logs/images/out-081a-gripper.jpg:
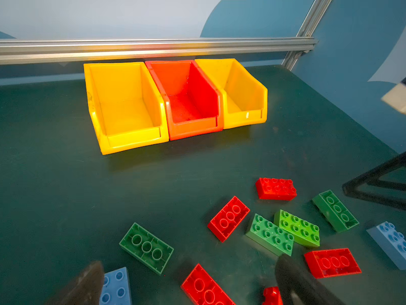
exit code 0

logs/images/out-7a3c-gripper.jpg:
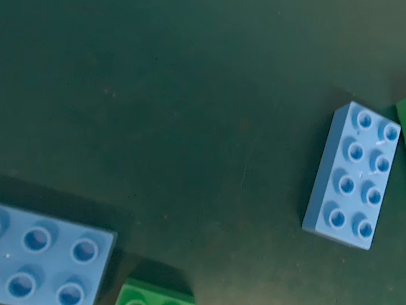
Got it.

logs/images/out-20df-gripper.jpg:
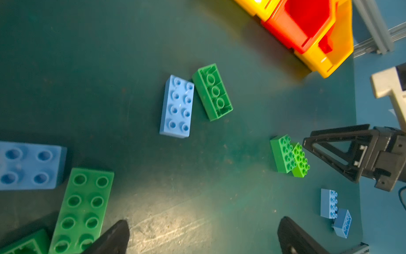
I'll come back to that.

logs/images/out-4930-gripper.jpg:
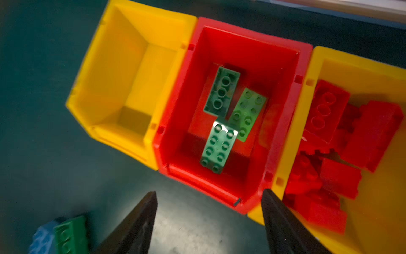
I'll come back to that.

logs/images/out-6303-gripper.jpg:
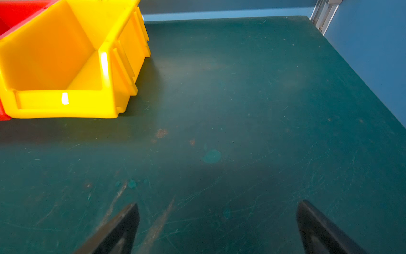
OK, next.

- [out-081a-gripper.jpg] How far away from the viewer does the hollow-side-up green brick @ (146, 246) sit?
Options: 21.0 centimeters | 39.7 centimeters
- 21.0 centimeters
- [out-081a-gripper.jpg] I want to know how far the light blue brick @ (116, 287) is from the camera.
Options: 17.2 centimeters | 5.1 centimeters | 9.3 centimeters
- 17.2 centimeters
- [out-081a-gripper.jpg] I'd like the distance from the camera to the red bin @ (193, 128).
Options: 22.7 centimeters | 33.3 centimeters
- 33.3 centimeters
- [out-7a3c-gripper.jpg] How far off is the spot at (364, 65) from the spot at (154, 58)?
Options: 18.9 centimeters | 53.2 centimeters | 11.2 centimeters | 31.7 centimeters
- 11.2 centimeters
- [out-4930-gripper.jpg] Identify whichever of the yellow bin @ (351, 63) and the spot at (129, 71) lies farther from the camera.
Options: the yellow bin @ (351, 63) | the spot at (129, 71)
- the spot at (129, 71)
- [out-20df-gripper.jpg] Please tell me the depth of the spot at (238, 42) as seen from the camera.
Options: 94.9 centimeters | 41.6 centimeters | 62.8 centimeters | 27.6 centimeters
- 27.6 centimeters
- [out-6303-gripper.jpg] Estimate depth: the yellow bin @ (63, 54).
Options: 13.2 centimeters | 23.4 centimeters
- 23.4 centimeters
